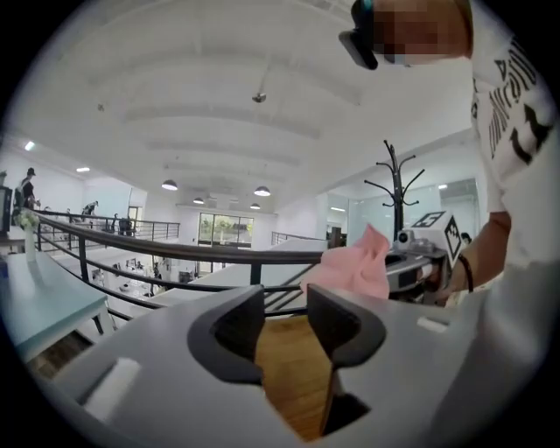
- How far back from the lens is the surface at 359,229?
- 398.5 cm
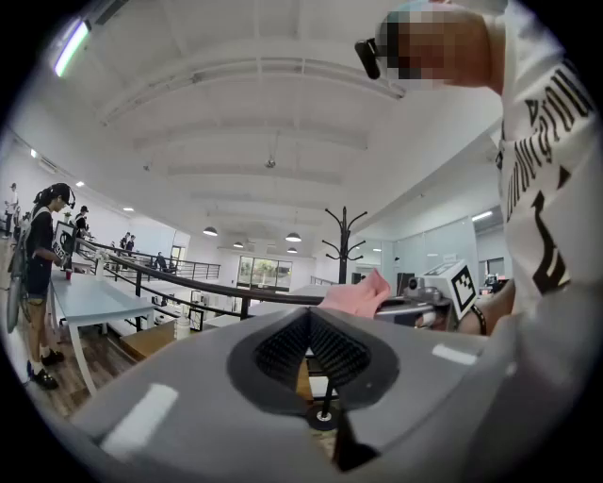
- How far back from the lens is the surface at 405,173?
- 135.8 cm
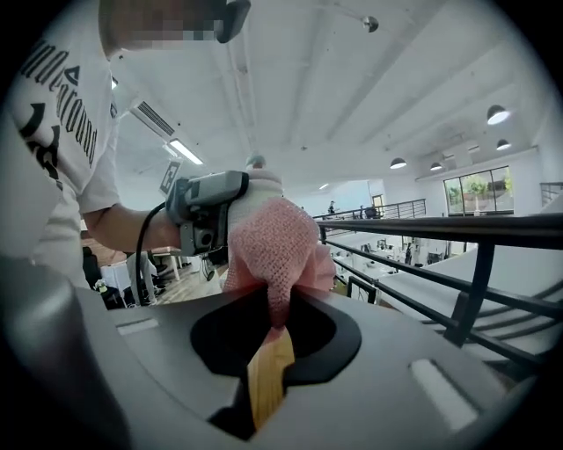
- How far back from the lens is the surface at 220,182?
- 12.5 cm
